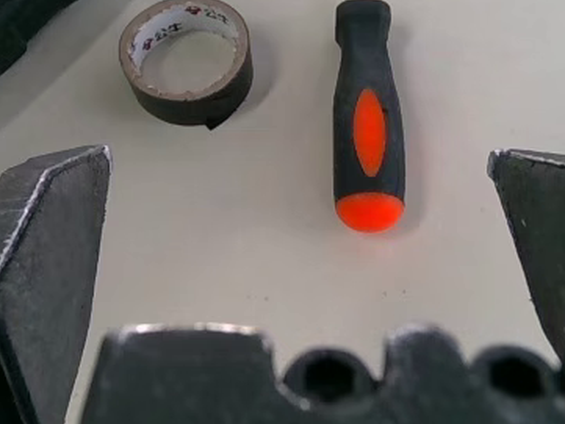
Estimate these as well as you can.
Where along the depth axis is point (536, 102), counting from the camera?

24.0 cm

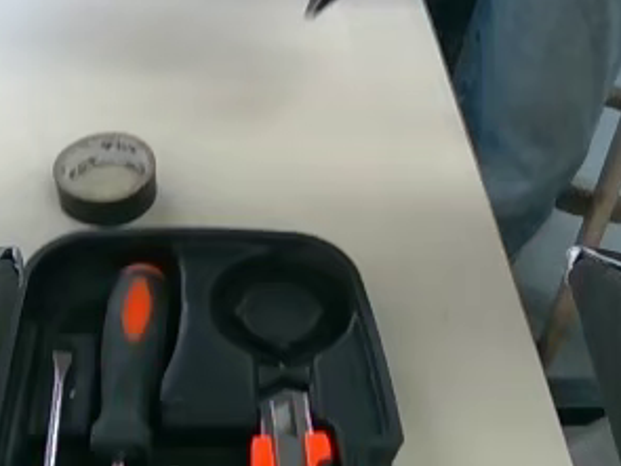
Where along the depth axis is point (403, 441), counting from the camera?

28.3 cm

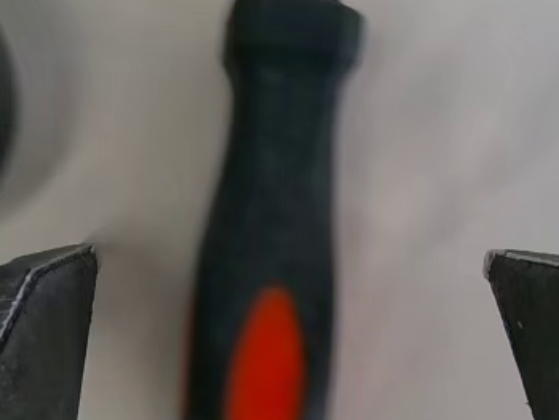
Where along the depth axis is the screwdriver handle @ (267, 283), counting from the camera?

10.5 cm

